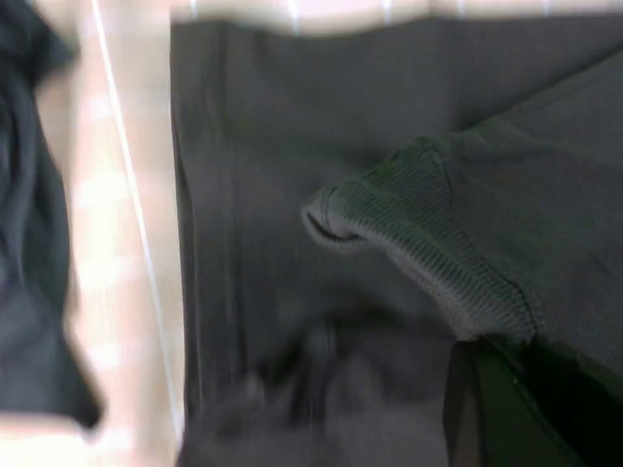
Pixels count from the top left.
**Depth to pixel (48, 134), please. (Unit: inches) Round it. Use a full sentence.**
In this image, the depth of pixel (48, 134) is roughly 10 in.

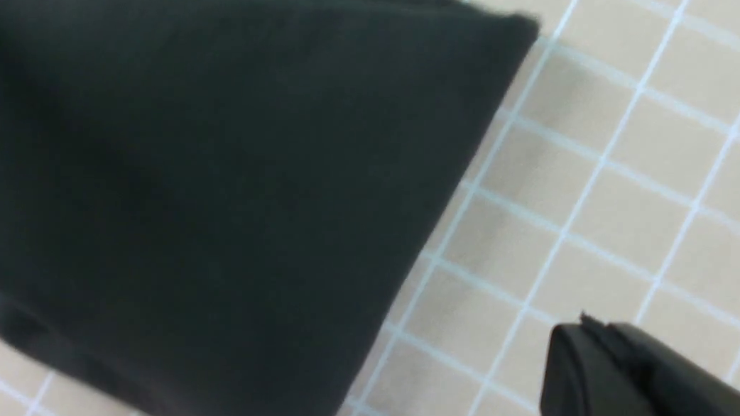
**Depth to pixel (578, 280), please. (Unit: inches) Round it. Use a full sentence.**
In this image, the depth of pixel (578, 280) is roughly 13 in.

